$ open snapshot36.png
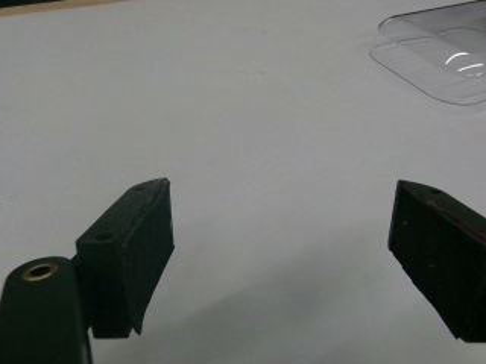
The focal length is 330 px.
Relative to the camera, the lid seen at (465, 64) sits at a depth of 33.2 centimeters.
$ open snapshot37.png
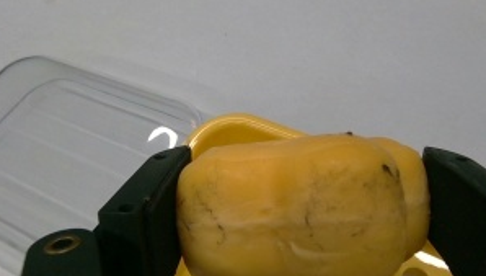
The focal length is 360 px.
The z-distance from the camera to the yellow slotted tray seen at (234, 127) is 14.6 centimeters.
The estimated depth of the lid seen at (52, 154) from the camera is 20.0 centimeters.
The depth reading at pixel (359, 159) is 7.1 centimeters.
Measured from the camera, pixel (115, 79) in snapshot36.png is 30.8 centimeters away.
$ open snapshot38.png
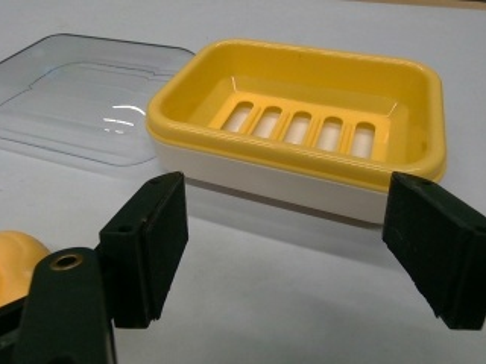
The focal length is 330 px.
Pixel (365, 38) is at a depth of 27.2 centimeters.
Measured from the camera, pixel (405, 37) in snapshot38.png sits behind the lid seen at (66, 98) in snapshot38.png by 4.1 centimeters.
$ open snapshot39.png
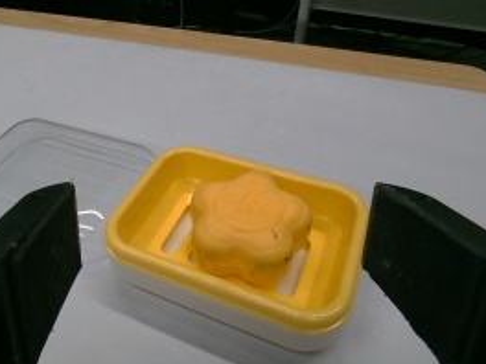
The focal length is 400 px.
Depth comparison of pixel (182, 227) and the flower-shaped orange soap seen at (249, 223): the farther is pixel (182, 227).
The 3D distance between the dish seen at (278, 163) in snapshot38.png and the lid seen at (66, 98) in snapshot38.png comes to 17.7 centimeters.
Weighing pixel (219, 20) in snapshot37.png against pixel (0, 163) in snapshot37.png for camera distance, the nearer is pixel (0, 163) in snapshot37.png.
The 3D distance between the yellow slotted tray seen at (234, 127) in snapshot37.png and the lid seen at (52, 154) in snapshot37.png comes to 11.3 centimeters.
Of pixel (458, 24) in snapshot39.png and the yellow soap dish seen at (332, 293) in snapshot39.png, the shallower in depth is the yellow soap dish seen at (332, 293) in snapshot39.png.
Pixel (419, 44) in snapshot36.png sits 36.2 centimeters from the camera.
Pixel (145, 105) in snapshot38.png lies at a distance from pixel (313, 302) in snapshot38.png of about 16.3 centimeters.
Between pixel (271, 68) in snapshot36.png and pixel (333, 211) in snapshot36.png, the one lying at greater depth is pixel (271, 68) in snapshot36.png.
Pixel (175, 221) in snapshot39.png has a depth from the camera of 24.6 centimeters.
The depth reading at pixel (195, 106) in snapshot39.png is 35.6 centimeters.
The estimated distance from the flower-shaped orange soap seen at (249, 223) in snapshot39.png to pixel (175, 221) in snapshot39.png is 6.5 centimeters.
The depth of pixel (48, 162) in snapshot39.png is 29.4 centimeters.
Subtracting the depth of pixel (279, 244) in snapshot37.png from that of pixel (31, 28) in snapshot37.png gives 19.5 centimeters.
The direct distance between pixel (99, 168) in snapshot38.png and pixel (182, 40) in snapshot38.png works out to 15.9 centimeters.
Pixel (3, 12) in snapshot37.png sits 28.3 centimeters from the camera.
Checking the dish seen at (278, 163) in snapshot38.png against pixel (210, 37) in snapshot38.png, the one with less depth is the dish seen at (278, 163) in snapshot38.png.
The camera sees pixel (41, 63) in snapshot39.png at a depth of 40.6 centimeters.
